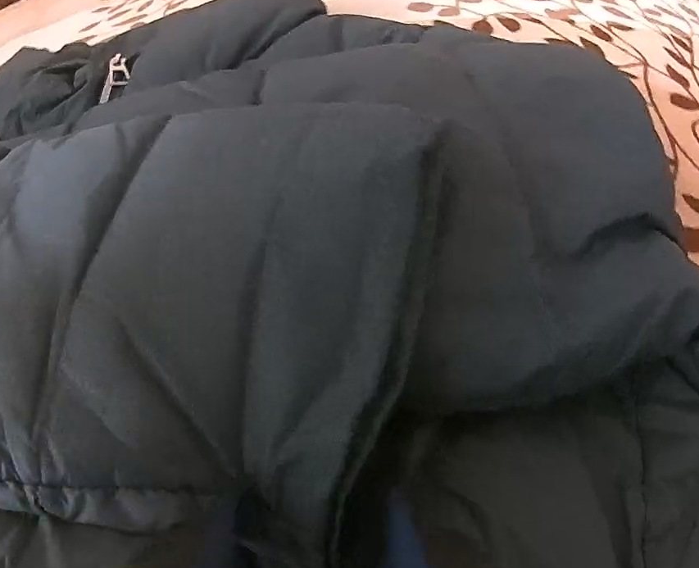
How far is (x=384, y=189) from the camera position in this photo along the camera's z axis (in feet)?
0.38

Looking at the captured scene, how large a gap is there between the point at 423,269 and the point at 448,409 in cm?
3.9

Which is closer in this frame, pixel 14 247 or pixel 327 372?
pixel 327 372

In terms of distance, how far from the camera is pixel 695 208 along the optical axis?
20.4cm

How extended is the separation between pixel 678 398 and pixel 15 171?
244 millimetres

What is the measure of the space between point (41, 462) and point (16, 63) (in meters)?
0.33

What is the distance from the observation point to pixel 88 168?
5.76 inches

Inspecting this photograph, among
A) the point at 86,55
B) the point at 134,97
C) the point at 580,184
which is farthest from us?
the point at 86,55

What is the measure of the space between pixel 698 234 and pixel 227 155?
0.20m

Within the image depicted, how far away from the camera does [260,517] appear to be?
10.3 centimetres

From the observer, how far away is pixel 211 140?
0.451 feet

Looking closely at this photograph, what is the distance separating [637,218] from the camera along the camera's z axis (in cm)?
14.2

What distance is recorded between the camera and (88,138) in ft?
0.51

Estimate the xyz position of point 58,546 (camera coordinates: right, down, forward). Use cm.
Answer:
(-8.1, 7.0, 10.9)

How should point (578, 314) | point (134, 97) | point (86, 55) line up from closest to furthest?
point (578, 314), point (134, 97), point (86, 55)

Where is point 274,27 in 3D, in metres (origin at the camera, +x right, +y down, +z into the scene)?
(-0.041, -0.155, 0.274)

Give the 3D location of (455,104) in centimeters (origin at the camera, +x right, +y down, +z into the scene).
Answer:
(3.9, -6.7, 17.7)

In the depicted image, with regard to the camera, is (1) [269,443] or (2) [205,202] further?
(2) [205,202]

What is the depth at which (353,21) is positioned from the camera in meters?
0.28

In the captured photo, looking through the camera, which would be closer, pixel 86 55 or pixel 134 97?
pixel 134 97

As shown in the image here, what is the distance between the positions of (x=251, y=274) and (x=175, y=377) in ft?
0.10

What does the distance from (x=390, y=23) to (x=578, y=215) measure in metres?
0.19

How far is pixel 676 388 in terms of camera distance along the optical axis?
132 millimetres
